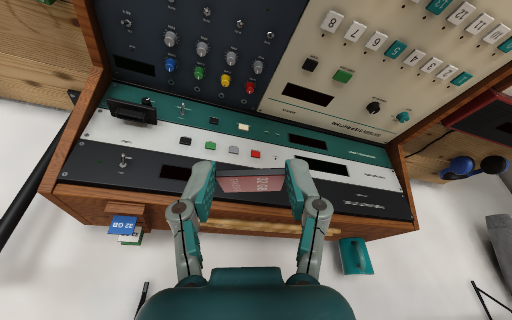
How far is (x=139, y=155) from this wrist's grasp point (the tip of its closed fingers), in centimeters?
32.0

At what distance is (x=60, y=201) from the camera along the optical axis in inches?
12.95

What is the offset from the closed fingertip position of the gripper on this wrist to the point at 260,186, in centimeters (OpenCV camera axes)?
(0.6, 0.7, 2.0)

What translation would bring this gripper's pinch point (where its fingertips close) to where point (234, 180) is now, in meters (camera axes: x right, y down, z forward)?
(-0.010, 0.002, 0.006)

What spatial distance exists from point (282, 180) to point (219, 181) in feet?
0.131

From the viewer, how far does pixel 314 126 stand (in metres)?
0.569

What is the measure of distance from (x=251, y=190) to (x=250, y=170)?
0.104 feet

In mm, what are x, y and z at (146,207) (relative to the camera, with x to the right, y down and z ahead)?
(-194, 84, 357)

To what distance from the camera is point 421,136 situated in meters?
0.690

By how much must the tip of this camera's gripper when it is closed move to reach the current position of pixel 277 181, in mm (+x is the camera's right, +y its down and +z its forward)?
(17, 3, 10)

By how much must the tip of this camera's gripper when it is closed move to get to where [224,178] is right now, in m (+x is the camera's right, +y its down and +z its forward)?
(-0.016, 0.000, 0.002)

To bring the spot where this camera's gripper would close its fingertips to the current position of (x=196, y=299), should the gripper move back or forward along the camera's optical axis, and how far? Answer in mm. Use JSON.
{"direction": "back", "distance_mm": 68}

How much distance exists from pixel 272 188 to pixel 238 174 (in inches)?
1.40

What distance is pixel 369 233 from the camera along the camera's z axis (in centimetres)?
55.4

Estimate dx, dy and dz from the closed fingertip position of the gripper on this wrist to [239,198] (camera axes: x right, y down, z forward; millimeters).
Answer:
(-28, 63, 267)

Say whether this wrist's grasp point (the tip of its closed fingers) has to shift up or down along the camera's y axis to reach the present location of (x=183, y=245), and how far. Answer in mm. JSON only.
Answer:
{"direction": "down", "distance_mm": 22}

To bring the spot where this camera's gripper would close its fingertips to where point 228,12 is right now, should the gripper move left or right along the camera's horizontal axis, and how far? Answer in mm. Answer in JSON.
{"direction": "left", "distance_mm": 42}

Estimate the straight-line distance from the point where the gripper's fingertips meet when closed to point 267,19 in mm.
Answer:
330

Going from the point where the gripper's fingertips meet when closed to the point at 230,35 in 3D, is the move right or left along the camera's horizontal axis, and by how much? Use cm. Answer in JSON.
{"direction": "left", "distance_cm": 4.2}

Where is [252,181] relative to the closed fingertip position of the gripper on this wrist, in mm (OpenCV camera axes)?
(1, 3, 9)
